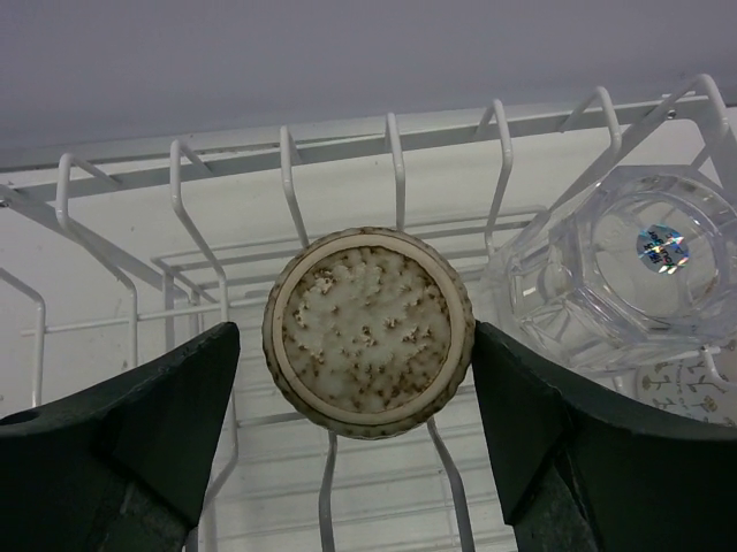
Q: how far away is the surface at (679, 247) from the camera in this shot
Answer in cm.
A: 10.7 cm
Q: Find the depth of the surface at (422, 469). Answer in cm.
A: 36.8 cm
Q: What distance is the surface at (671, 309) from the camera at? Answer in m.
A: 0.105 m
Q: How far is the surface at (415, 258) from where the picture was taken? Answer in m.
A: 0.138 m
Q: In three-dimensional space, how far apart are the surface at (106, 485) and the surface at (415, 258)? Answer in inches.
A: 3.7 in
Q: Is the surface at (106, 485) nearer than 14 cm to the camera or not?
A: Yes
